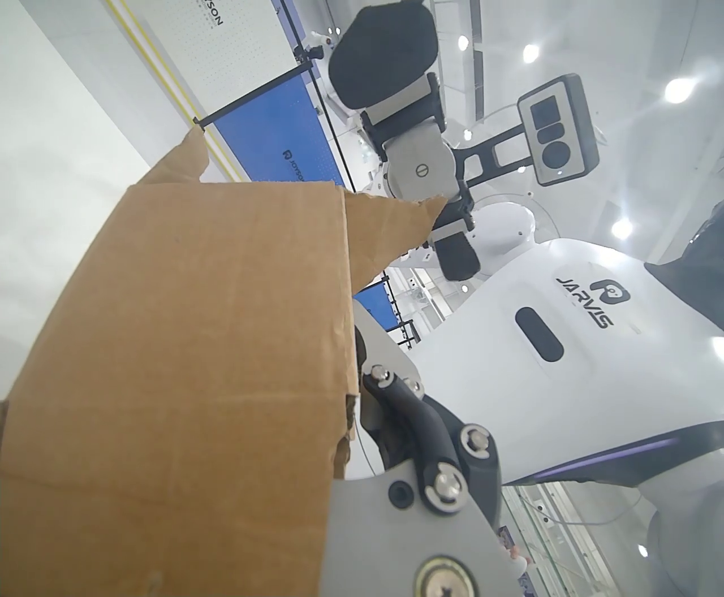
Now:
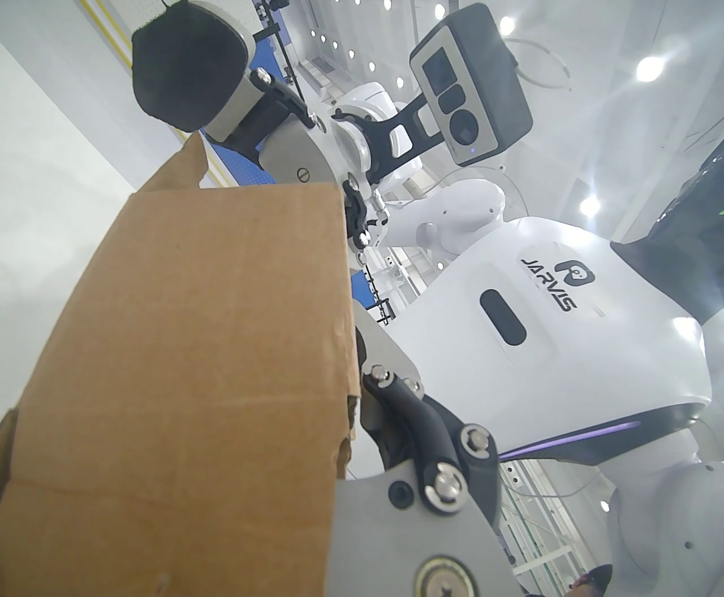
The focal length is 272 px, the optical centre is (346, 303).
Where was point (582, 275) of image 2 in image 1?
[618, 293]
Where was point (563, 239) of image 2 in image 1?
[597, 259]
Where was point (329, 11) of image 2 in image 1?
hidden
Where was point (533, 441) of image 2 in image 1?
[569, 460]
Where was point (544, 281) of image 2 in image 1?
[580, 299]
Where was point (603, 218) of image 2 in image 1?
[636, 240]
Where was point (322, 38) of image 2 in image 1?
hidden
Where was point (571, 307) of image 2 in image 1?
[608, 325]
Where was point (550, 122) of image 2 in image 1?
hidden
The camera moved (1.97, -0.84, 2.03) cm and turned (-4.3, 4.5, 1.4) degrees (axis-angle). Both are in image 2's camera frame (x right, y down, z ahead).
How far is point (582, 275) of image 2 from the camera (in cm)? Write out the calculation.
Same point in image 1: (618, 293)
Lens distortion: too large to triangulate
Depth ≈ 25.3 cm
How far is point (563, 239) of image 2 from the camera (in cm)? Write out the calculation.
Same point in image 1: (597, 259)
Lens distortion: too large to triangulate
Depth ≈ 28.8 cm
